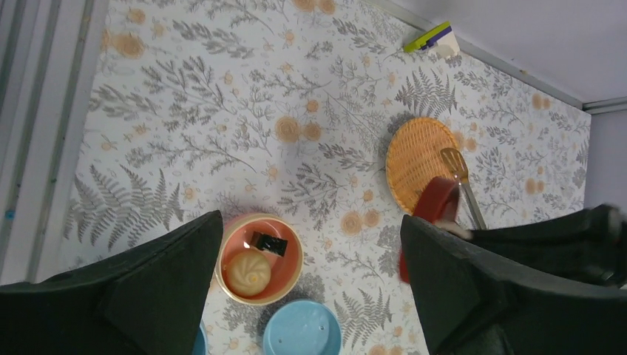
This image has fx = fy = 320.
The spot at (279, 50) lies at roughly 46.3 cm from the camera.
From where the picture was taken, the beige round at (247, 273) is about 40.4 cm away.
The scene depth at the pink-orange bowl at (290, 245) is 43.4 cm.
The pink-orange bowl at (290, 245) and the beige round at (247, 273) sit about 6.8 cm from each other.
The camera is separated from the spot at (495, 317) by 7.2 cm.
